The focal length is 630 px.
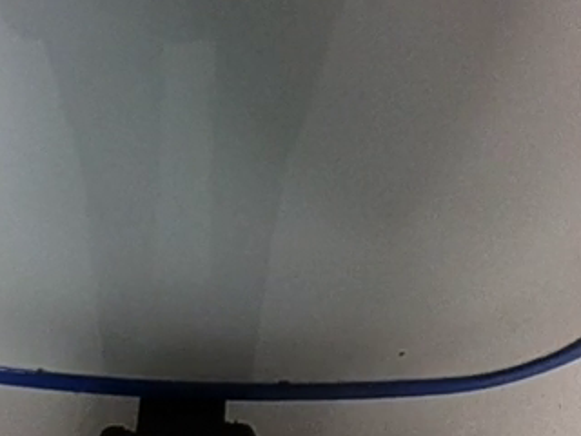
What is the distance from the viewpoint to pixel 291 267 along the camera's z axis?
4.30 inches

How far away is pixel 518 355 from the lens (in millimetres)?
124

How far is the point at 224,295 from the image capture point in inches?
4.18

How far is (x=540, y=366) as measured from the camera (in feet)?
0.412

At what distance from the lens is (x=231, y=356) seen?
0.343 feet

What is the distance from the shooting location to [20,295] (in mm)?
100

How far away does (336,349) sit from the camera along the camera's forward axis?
0.362 ft

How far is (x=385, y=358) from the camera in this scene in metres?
0.114

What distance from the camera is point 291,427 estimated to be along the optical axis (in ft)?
0.351
